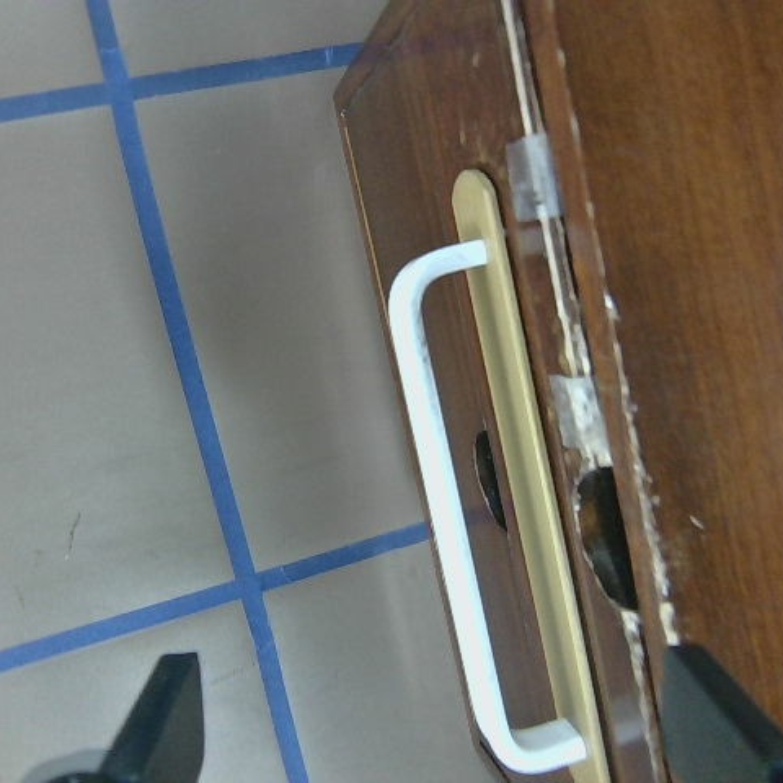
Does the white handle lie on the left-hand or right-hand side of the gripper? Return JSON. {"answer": "right"}
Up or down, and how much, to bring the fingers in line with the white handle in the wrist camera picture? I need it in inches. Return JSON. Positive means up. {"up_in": -2.5}
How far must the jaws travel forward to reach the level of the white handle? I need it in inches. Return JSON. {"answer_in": 2.9}
